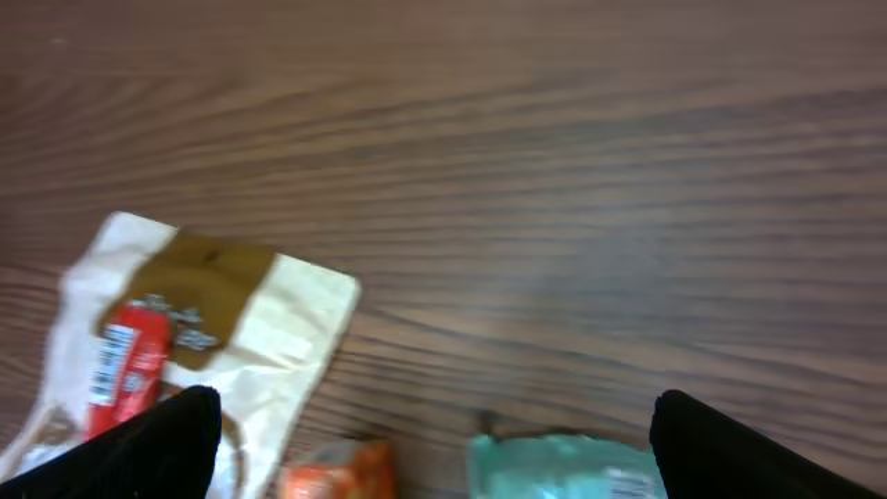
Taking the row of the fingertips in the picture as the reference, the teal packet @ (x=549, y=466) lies below it.
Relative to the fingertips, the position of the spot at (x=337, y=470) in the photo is lower.
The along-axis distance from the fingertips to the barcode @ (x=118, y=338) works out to 8.9 centimetres.
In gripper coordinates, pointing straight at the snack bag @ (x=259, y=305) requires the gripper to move down.
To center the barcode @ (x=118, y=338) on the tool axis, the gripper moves 14.2 centimetres left and 4.7 centimetres down.
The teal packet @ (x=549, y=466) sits 9.5 centimetres from the gripper's fingertips.
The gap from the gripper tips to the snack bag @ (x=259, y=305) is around 13.9 centimetres.
